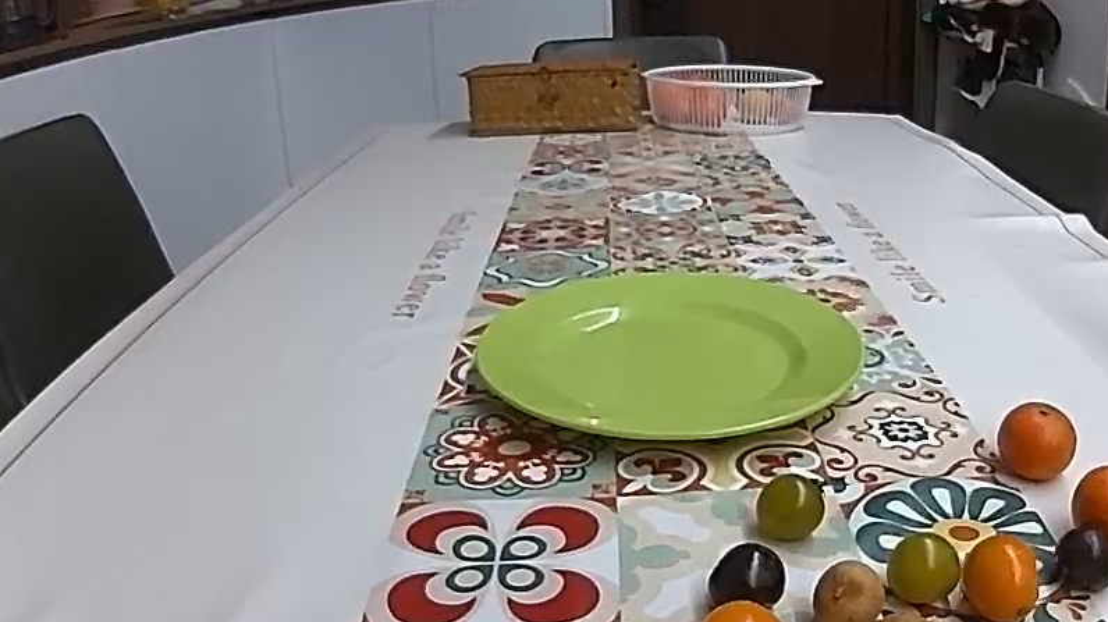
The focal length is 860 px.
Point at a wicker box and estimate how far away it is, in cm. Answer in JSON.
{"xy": [593, 92], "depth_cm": 116.8}
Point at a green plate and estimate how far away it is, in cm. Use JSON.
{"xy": [647, 355], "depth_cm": 49.9}
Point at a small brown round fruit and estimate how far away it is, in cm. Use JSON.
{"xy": [848, 600], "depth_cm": 28.3}
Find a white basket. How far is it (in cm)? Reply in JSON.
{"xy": [693, 98], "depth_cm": 115.4}
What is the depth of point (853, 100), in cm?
248.9
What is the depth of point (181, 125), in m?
1.506
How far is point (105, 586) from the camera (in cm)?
32.6
